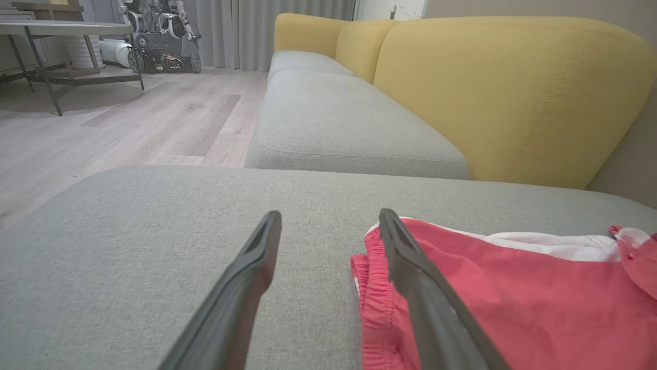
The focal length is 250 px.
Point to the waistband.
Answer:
(373, 287)

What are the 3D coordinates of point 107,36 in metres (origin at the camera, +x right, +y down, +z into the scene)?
(-2.334, -1.679, 2.513)

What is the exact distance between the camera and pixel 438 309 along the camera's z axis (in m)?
0.063

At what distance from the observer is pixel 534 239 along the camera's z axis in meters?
0.248

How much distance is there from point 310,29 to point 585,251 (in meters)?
2.751

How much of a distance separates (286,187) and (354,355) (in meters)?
0.224

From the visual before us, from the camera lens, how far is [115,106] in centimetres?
156.9

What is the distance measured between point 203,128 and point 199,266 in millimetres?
1441

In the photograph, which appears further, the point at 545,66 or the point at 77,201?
the point at 545,66

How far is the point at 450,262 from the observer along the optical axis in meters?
0.191

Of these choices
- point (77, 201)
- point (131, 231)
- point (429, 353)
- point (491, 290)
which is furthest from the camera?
point (77, 201)

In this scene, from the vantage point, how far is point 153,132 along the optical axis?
4.281 ft

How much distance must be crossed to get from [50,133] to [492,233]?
1832 millimetres

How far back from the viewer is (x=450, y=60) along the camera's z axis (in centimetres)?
79.4

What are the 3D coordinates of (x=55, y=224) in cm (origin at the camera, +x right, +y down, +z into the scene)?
(-28.4, 3.1, 24.7)

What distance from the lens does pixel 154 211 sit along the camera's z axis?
0.272 meters

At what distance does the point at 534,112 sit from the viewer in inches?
21.01

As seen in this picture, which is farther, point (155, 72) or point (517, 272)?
point (155, 72)
